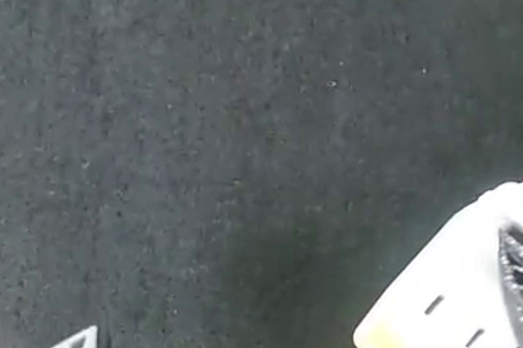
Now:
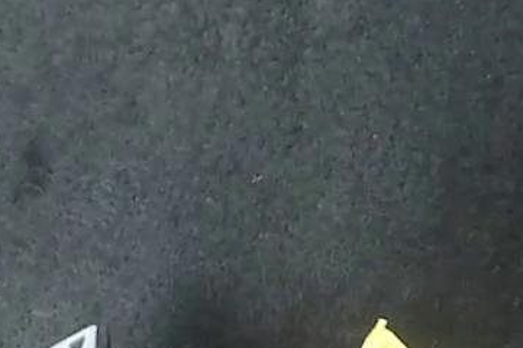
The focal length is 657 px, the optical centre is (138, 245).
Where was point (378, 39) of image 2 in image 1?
[154, 28]
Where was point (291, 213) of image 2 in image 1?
[121, 185]
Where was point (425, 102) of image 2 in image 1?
[203, 68]
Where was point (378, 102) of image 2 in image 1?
[167, 78]
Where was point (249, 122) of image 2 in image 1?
[69, 121]
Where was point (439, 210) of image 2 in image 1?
[237, 151]
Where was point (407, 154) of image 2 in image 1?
[200, 113]
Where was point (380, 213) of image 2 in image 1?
[190, 166]
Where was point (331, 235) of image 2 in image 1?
[156, 194]
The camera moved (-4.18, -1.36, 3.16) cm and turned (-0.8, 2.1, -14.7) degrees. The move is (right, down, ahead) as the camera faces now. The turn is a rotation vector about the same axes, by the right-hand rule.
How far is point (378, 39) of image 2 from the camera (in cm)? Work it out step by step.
Same point in image 1: (154, 28)
Lens distortion: small
With the camera's turn undone = (154, 28) rotated by (0.8, -2.1, 14.7) degrees = (186, 26)
Parallax in x = 186 - 378 = -192 px
Pixels from centre = 186 - 138 = 48 px
Depth = (focal length * move right - pixels from centre * move ahead) / parallax = (657 * (-4.18) - 48 * 3.16) / (-192) = (-2746.26 - 151.68) / (-192) = -2897.94 / (-192) = 15.1 cm
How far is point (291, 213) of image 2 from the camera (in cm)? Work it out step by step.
Same point in image 1: (121, 185)
Lens distortion: small
With the camera's turn undone = (121, 185) rotated by (0.8, -2.1, 14.7) degrees = (114, 170)
Parallax in x = 114 - 291 = -177 px
Pixels from centre = 114 - 138 = -24 px
Depth = (focal length * move right - pixels from centre * move ahead) / parallax = (657 * (-4.18) - (-24) * 3.16) / (-177) = (-2746.26 - (-75.84)) / (-177) = -2670.42 / (-177) = 15.1 cm
